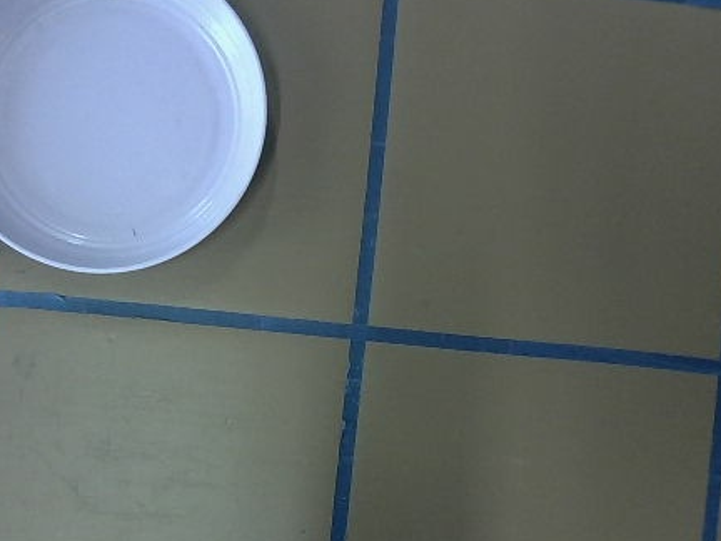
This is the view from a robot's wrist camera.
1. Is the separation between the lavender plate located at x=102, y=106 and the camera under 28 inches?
yes
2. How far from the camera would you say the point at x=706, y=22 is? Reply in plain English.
I'd say 20.5 inches.
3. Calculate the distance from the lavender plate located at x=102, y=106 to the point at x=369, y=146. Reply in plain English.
Around 6.7 inches, point to point.
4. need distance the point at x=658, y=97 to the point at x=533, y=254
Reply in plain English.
Around 5.1 inches.
